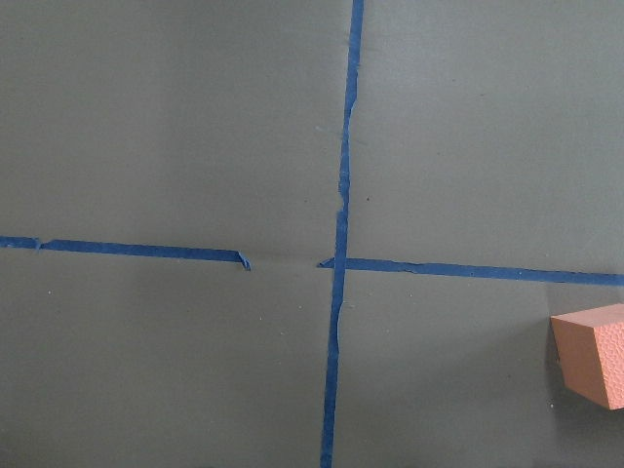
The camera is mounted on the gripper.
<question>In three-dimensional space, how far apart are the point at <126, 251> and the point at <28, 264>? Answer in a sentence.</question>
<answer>The 3D distance between the point at <126, 251> and the point at <28, 264> comes to 8.9 centimetres.</answer>
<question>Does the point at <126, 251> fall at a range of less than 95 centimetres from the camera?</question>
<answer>Yes.</answer>
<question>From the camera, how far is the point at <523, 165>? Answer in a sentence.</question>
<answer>The point at <523, 165> lies at roughly 39.2 centimetres from the camera.</answer>
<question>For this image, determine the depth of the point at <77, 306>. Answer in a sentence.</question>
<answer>The distance between the lens and the point at <77, 306> is 39.7 centimetres.</answer>
